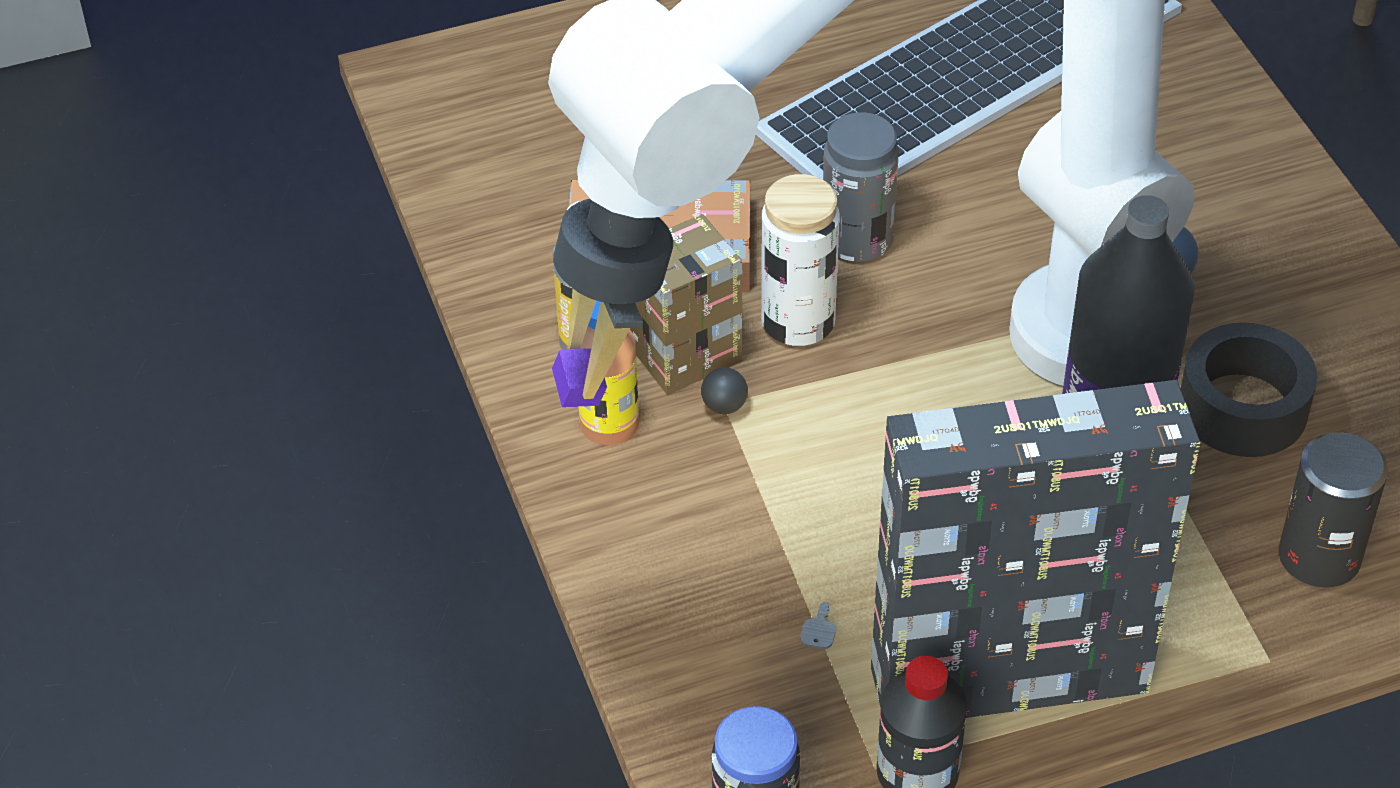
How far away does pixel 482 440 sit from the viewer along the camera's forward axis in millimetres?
3185

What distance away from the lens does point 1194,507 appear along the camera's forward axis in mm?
2116

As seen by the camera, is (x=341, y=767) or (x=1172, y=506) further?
(x=341, y=767)

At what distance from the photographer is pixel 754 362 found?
2228 millimetres

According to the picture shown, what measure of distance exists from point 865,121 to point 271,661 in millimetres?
1111

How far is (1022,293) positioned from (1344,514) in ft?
1.223

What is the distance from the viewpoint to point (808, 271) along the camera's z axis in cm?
216.4

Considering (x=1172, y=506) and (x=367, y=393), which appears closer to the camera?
(x=1172, y=506)

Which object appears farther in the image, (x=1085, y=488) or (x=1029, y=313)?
(x=1029, y=313)

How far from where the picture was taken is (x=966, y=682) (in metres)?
1.943

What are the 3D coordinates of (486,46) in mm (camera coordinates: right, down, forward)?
(-208, -338, 2506)

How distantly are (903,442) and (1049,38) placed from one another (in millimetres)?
826

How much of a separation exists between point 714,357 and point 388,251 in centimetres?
128.3

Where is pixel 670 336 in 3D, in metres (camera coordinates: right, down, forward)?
(-0.025, -0.048, 2.152)

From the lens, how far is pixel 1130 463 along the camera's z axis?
1773mm

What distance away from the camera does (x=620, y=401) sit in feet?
6.991

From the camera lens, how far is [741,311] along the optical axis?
7.153 ft
